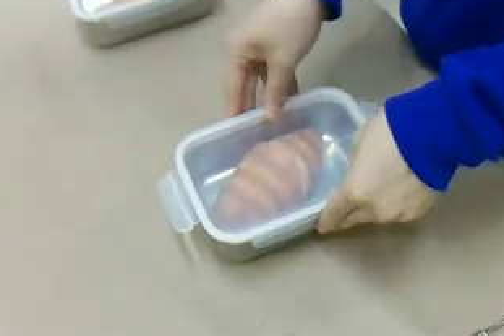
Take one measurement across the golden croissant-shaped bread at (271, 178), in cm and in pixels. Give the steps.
Real size: about 12.3 cm
Opposite edges: (216, 206), (323, 152)
Size in the image = sqrt((323 - 216)^2 + (206 - 152)^2) = 120 px
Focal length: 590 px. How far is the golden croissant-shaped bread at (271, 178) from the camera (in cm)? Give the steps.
Distance from the camera = focal length * real size / size in the image = 590 * 12.3 / 120 = 60.5 cm
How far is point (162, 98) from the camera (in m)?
0.671
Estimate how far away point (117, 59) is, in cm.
71.1
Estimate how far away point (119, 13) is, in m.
0.684
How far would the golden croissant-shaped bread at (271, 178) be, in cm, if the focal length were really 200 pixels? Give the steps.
Distance from the camera = focal length * real size / size in the image = 200 * 12.3 / 120 = 20.5 cm
